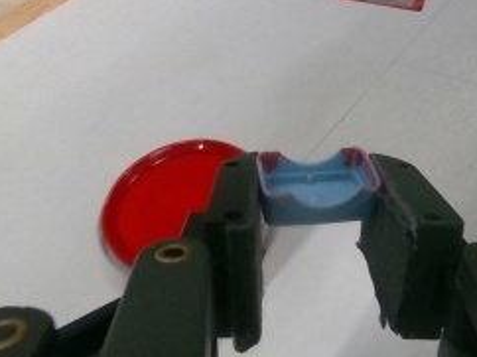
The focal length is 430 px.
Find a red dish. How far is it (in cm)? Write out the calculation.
Pixel: (160, 190)
Edge pixels: (110, 248), (211, 140)
Apparent span = √((211 − 110)² + (248 − 140)²) = 148 px
Physical span ≈ 7.1 cm
Depth = focal length × physical span / apparent span = 430 × 7.1 / 148 = 20.6 cm
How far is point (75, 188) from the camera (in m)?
0.230
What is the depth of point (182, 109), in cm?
25.7
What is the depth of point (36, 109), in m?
0.279
